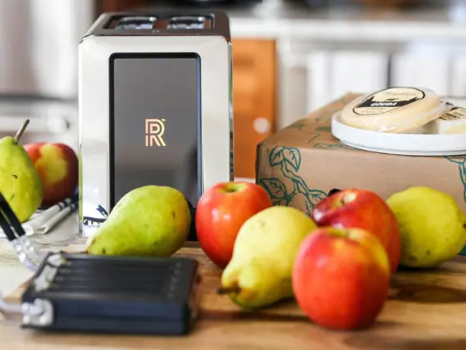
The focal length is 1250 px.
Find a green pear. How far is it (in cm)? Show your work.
Pixel: (265, 257)
Edges: (239, 305), (292, 207)
Apparent span = sqrt((292 - 239)^2 + (305 - 207)^2) = 111 px
True span ≈ 8.9 cm
Depth = focal length * true span / apparent span = 1250 * 8.9 / 111 = 100.2 cm
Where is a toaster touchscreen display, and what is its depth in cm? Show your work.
Pixel: (155, 123)
Edges: (152, 53), (155, 183)
Apparent span = sqrt((155 - 152)^2 + (183 - 53)^2) = 130 px
True span ≈ 12.6 cm
Depth = focal length * true span / apparent span = 1250 * 12.6 / 130 = 121.2 cm
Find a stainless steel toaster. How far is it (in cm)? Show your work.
Pixel: (153, 107)
Edges: (91, 235), (182, 13)
Apparent span = sqrt((182 - 91)^2 + (235 - 13)^2) = 240 px
True span ≈ 23.2 cm
Depth = focal length * true span / apparent span = 1250 * 23.2 / 240 = 120.8 cm
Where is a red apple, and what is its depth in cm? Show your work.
Pixel: (341, 278)
Edges: (332, 228), (350, 329)
Apparent span = sqrt((350 - 332)^2 + (329 - 228)^2) = 103 px
True span ≈ 7.8 cm
Depth = focal length * true span / apparent span = 1250 * 7.8 / 103 = 94.7 cm
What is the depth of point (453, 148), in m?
1.171
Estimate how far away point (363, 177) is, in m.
1.194
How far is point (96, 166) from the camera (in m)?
1.215
